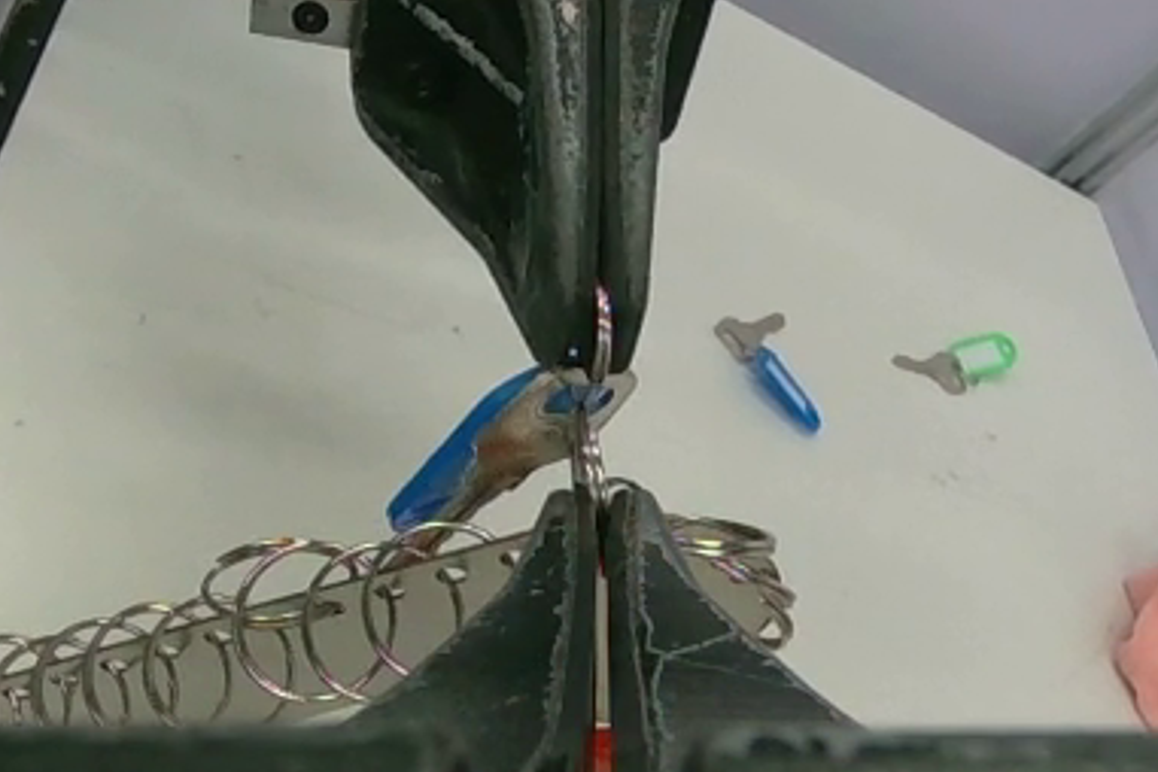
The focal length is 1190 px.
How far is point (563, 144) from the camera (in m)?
0.15
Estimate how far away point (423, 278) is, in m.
0.48
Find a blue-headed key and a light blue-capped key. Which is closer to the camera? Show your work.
Blue-headed key: at (518, 433), depth ≈ 15.5 cm
Light blue-capped key: at (740, 335), depth ≈ 56.8 cm
Depths: 15.5 < 56.8
Answer: blue-headed key
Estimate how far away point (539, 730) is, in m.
0.08
